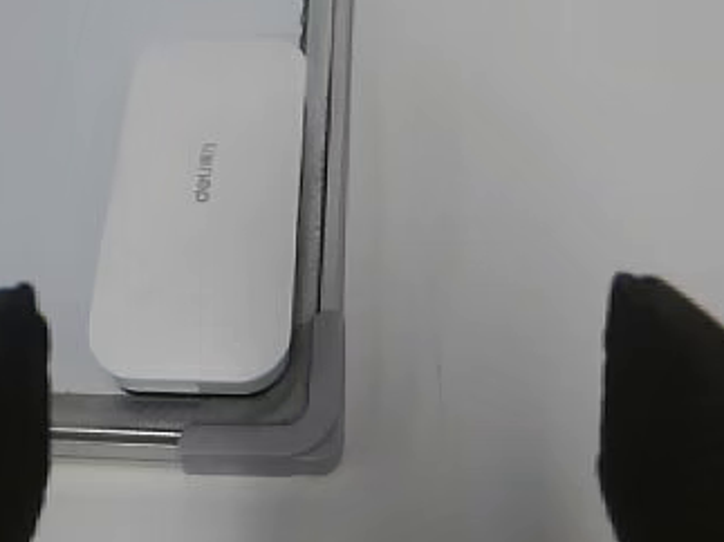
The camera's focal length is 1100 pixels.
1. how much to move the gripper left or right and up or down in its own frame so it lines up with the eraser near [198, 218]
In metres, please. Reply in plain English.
Aligning the claw with the eraser near [198, 218] in the tool frame takes 0.038 m left and 0.110 m down.
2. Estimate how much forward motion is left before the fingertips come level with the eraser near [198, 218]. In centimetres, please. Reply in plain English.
The gripper's remaining advance to be level with the eraser near [198, 218] is 22.9 cm.
